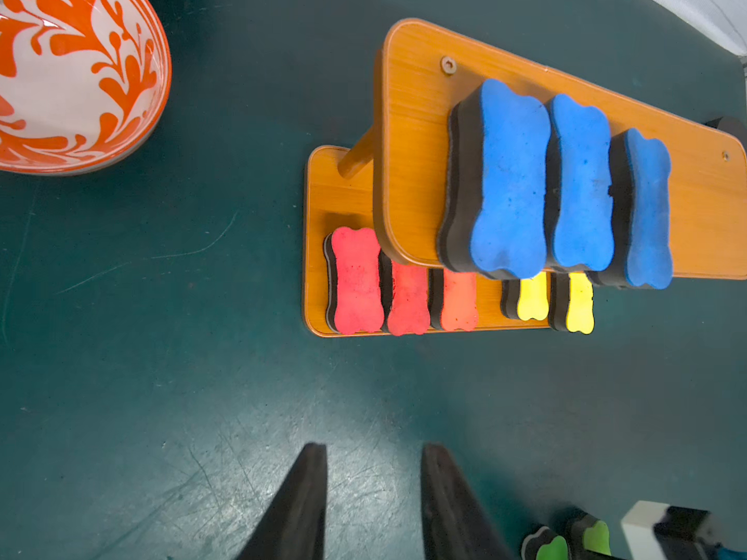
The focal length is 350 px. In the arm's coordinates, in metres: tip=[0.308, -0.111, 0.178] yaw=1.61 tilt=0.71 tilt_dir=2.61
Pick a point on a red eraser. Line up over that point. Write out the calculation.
Red eraser: at (355, 313)
Where the gripper would land: (277, 370)
Error right in the image ≈ 0.048 m
Error up in the image ≈ 0.038 m
Image right, in the arm's axes = (cos(yaw), sin(yaw)) = (cos(1.61), sin(1.61)) = (-0.039, 0.999)
Image up, in the arm's axes = (-sin(yaw), cos(yaw)) = (-0.999, -0.039)
Move = error right × image right + error up × image up = 0.048 × (-0.039, 0.999) + 0.038 × (-0.999, -0.039) = (-0.040, 0.046) m
Goal = tip + move = (0.308, -0.111) + (-0.040, 0.046) = (0.268, -0.065) m
Distance to move = √((-0.040)² + 0.046²) = 0.061 m
Lined up already (within 0.02 m)? 0.061 ≥ 0.02, so no
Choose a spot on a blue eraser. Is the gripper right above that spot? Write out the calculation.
Blue eraser: at (580, 229)
Where the gripper would land: (277, 370)
Error right in the image ≈ 0.095 m
Error up in the image ≈ 0.070 m
Image right, in the arm's axes = (cos(yaw), sin(yaw)) = (cos(1.61), sin(1.61)) = (-0.039, 0.999)
Image up, in the arm's axes = (-sin(yaw), cos(yaw)) = (-0.999, -0.039)
Move = error right × image right + error up × image up = 0.095 × (-0.039, 0.999) + 0.070 × (-0.999, -0.039) = (-0.074, 0.092) m
Goal = tip + move = (0.308, -0.111) + (-0.074, 0.092) = (0.234, -0.019) m
Distance to move = √((-0.074)² + 0.092²) = 0.118 m
Lined up (within 0.02 m)? 0.118 ≥ 0.02, so no
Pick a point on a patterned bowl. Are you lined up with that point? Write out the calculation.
Patterned bowl: at (25, 60)
Where the gripper would land: (277, 370)
Error right in the image ≈ -0.141 m
Error up in the image ≈ 0.167 m
Image right, in the arm's axes = (cos(yaw), sin(yaw)) = (cos(1.61), sin(1.61)) = (-0.039, 0.999)
Image up, in the arm's axes = (-sin(yaw), cos(yaw)) = (-0.999, -0.039)
Move = error right × image right + error up × image up = -0.141 × (-0.039, 0.999) + 0.167 × (-0.999, -0.039) = (-0.161, -0.147) m
Goal = tip + move = (0.308, -0.111) + (-0.161, -0.147) = (0.147, -0.258) m
Distance to move = √((-0.161)² + (-0.147)²) = 0.218 m
Lined up (within 0.02 m)? 0.218 ≥ 0.02, so no
